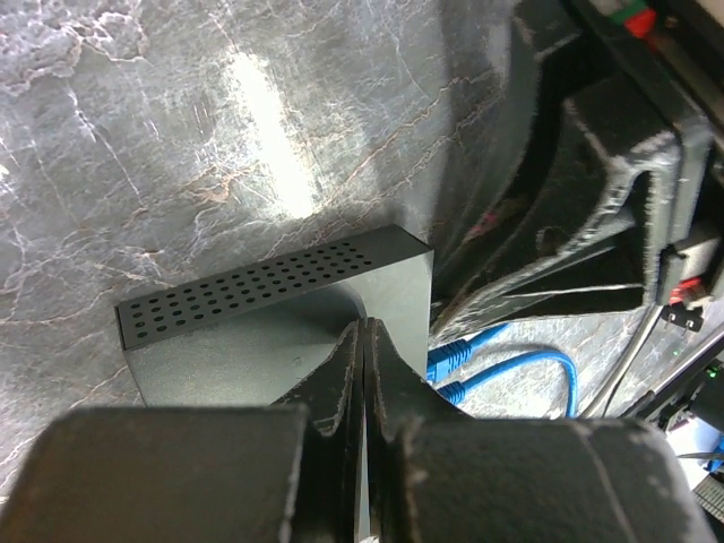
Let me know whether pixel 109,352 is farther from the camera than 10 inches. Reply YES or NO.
NO
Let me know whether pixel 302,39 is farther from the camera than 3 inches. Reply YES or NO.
YES
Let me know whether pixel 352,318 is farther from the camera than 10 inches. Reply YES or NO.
NO
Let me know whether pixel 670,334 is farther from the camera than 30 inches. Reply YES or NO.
NO
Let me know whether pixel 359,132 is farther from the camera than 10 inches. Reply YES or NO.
NO
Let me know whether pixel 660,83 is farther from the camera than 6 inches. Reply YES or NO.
NO
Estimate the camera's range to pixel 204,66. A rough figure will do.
5 inches
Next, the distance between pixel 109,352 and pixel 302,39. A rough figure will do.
4 inches
